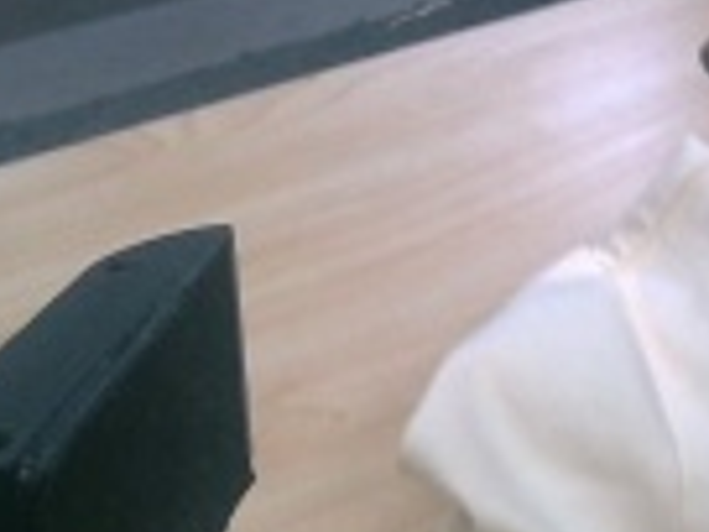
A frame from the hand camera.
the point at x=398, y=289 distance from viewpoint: 40.4 centimetres.
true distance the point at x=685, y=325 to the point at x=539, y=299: 4.3 centimetres.
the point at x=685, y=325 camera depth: 31.0 centimetres.
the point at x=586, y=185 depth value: 43.4 centimetres.
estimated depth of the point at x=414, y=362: 37.9 centimetres.
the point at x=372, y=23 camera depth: 155.2 centimetres.
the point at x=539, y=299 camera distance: 32.5 centimetres.
